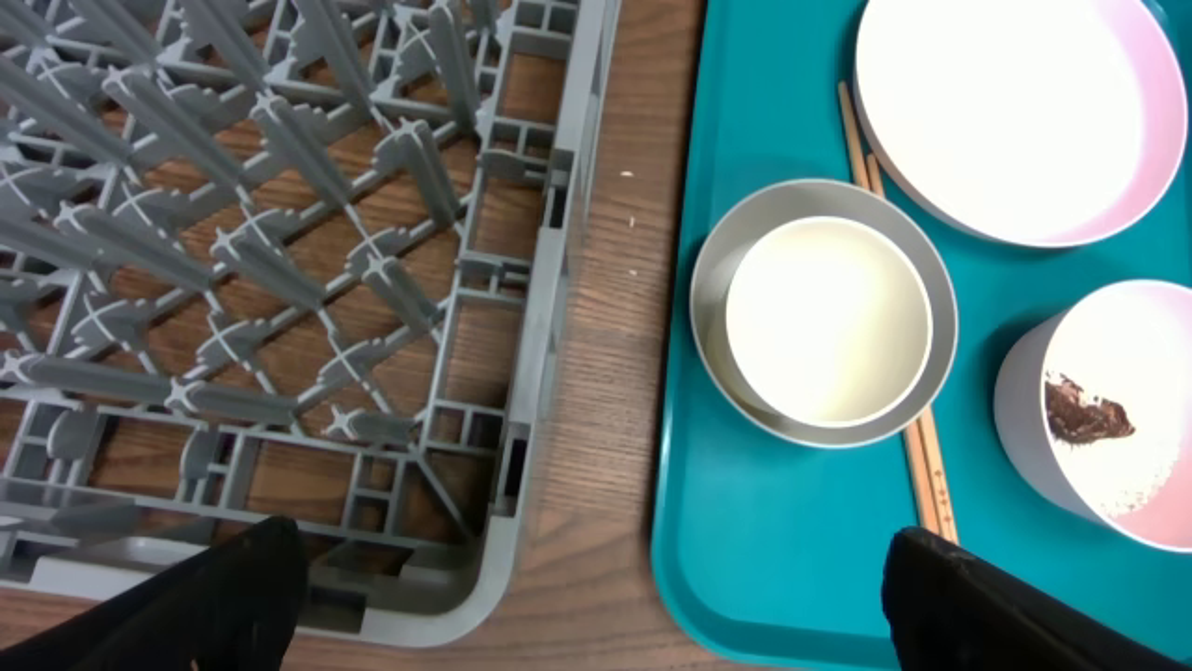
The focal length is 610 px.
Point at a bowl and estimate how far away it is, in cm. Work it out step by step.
Position in the image: (1094, 375)
Opposite edges: (1093, 293), (1093, 519)
Apparent size = 519 - 293 = 226 px
Physical size ≈ 10.3 cm
Depth = focal length * physical size / apparent size = 610 * 10.3 / 226 = 27.8 cm
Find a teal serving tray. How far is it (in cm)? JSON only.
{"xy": [779, 513], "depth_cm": 29.3}
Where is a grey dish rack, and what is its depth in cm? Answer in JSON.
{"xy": [162, 62], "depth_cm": 28.9}
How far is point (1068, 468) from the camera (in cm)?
29.0
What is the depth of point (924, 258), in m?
0.272
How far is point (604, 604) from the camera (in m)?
0.281
